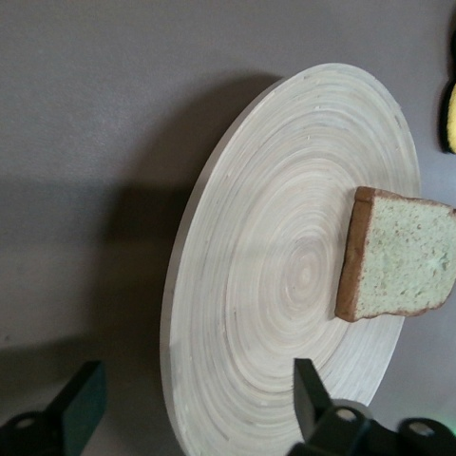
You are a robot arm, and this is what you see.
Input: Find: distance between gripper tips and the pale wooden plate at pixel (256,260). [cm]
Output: 9.8
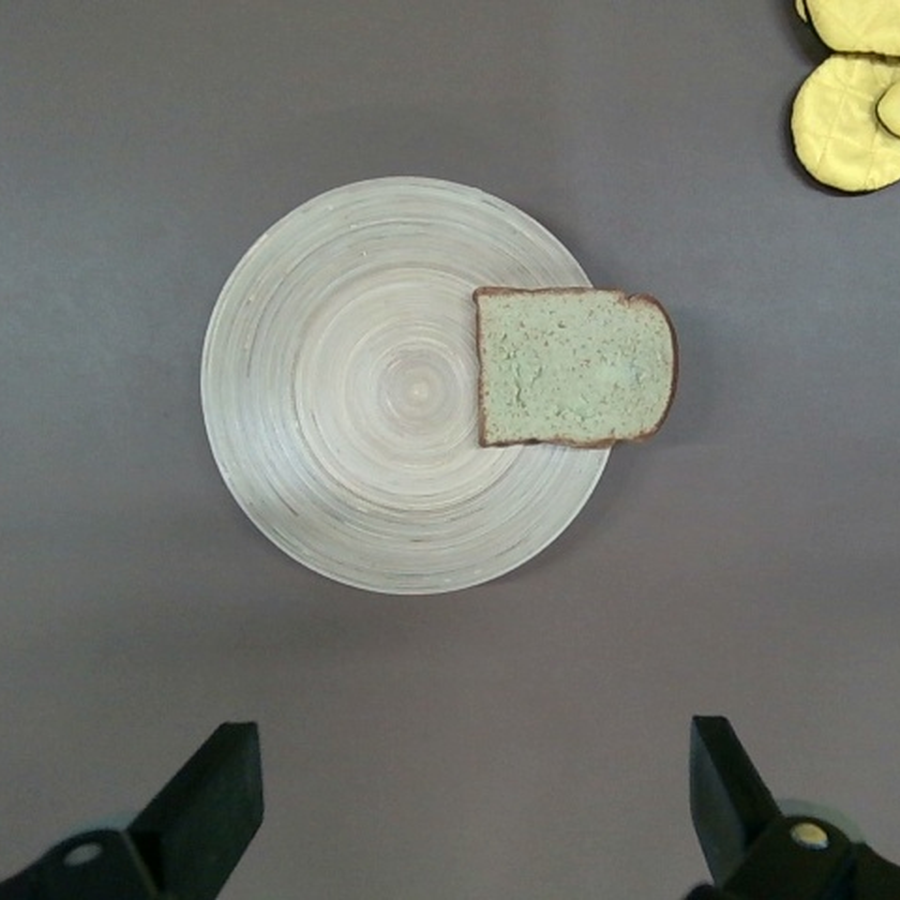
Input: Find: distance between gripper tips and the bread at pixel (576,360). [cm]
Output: 36.7
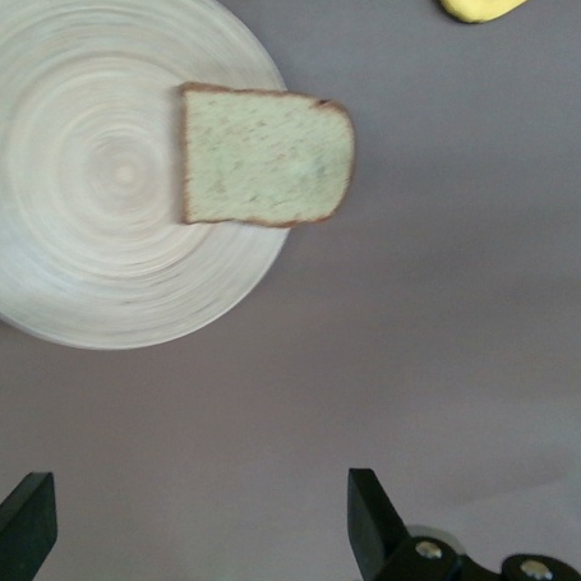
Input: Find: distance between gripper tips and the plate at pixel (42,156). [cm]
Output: 32.8
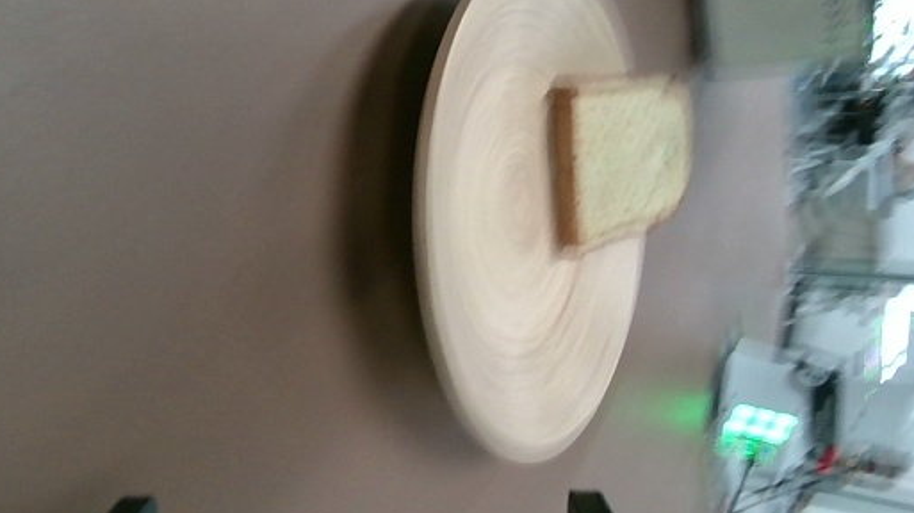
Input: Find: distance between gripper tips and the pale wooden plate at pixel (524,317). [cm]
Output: 28.3
